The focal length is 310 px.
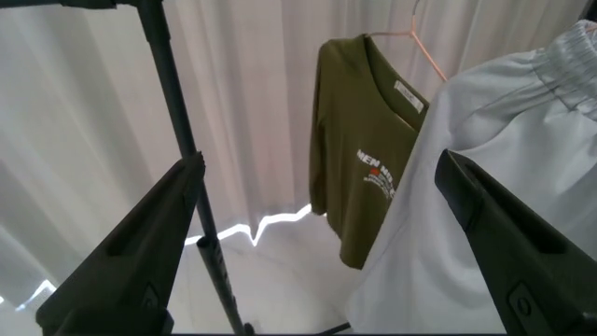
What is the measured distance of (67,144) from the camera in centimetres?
98.6

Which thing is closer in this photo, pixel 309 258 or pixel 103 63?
pixel 103 63

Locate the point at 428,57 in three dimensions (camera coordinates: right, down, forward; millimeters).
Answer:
(555, -470, 1275)

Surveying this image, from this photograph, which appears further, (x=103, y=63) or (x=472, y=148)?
(x=103, y=63)

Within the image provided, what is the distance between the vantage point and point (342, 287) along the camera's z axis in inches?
49.74

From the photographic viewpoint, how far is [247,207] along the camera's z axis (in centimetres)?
140.7

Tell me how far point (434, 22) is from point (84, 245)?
1.70 meters

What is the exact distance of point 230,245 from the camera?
4.729ft

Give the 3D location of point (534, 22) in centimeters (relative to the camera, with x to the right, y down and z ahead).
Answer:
(103.3, -63.5, 130.6)

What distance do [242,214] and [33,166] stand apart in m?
0.80

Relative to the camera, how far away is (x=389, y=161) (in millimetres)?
530

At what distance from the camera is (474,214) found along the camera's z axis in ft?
0.49

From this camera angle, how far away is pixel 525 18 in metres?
1.27

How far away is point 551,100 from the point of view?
303 mm

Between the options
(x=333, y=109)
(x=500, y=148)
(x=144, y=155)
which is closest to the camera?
(x=500, y=148)

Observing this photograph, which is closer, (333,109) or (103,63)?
(333,109)

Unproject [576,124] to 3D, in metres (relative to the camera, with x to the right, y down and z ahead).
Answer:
(0.273, -0.043, 0.295)

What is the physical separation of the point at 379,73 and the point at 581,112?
0.28 m

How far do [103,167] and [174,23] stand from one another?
55.3cm

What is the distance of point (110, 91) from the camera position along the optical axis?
3.179 feet

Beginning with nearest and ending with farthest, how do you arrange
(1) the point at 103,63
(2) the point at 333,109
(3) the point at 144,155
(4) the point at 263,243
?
(2) the point at 333,109 → (1) the point at 103,63 → (3) the point at 144,155 → (4) the point at 263,243

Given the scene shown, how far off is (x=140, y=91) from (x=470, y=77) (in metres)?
0.99

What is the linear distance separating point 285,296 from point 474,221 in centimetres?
120.4
